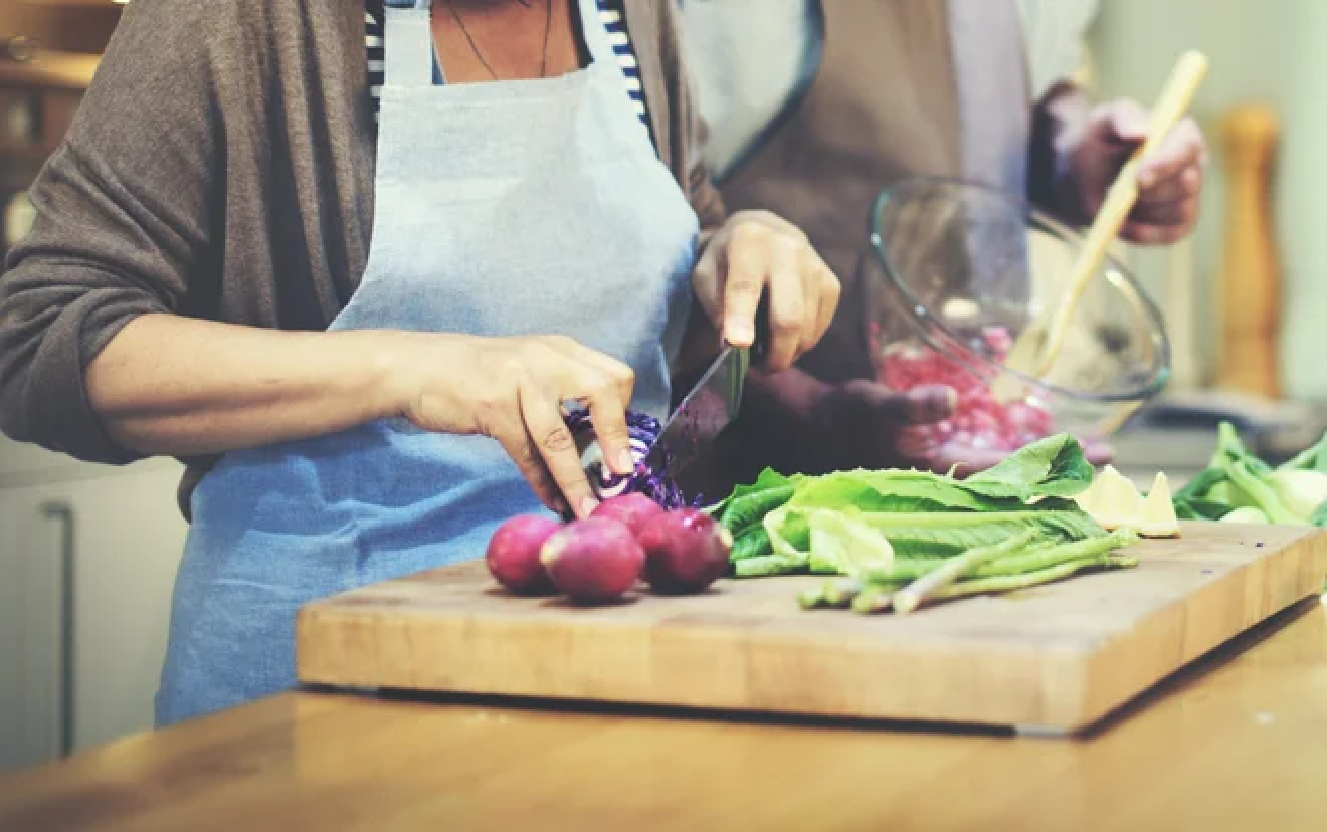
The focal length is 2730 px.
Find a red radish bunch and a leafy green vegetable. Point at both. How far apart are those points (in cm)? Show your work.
Red radish bunch: pixel (610, 551), depth: about 133.4 cm
Leafy green vegetable: pixel (919, 525), depth: about 142.3 cm
Gap in the image plane: about 16.0 cm
Depth gap = 142.3 - 133.4 = 8.9 cm
Total distance = sqrt(gap in the image plane^2 + depth gap^2) = sqrt(16.0^2 + 8.9^2) = 18.3 cm
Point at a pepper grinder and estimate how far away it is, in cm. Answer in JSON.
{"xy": [1249, 258], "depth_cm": 261.0}
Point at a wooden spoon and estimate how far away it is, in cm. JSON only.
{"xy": [1100, 236], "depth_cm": 197.1}
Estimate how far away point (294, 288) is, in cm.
163.4
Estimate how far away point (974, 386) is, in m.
1.83
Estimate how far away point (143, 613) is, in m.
1.62
